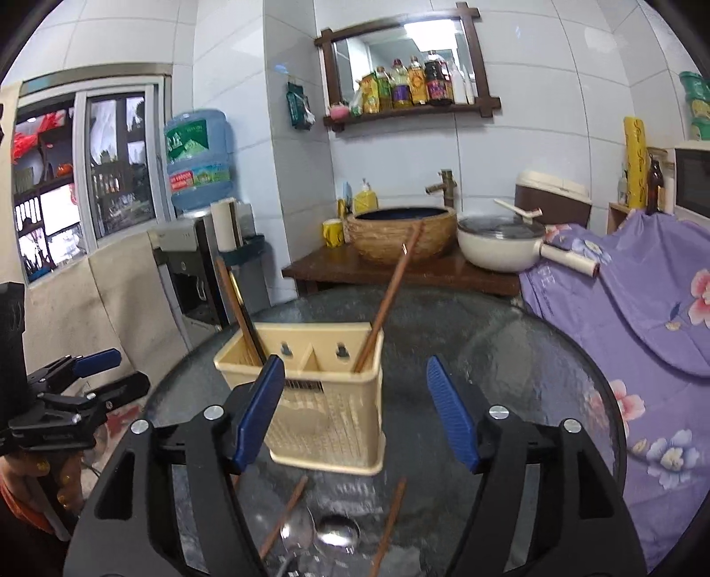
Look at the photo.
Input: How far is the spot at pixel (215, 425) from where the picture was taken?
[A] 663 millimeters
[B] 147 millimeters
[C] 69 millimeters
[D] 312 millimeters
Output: C
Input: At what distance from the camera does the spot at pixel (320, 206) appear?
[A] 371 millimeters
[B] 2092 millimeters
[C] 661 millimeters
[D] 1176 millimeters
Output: D
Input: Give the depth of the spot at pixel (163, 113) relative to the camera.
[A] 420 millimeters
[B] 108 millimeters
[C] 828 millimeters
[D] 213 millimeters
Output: C
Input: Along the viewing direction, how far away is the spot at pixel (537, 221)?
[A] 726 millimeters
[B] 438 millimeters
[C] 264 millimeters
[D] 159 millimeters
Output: A
